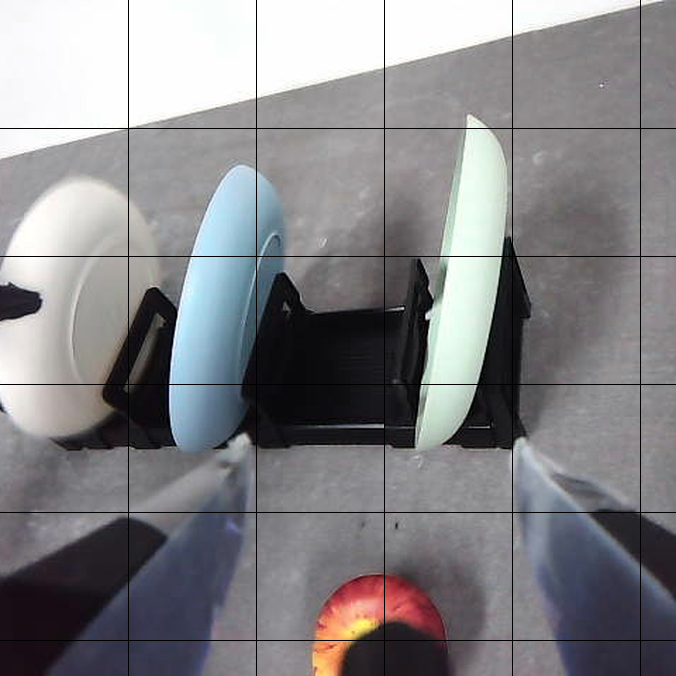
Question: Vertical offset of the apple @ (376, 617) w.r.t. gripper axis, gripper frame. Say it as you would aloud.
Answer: Down: eighteen centimetres.

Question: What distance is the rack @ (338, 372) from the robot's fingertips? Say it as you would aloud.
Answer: Thirty-seven centimetres.

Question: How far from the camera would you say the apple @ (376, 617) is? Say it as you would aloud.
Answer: Thirty-three centimetres.

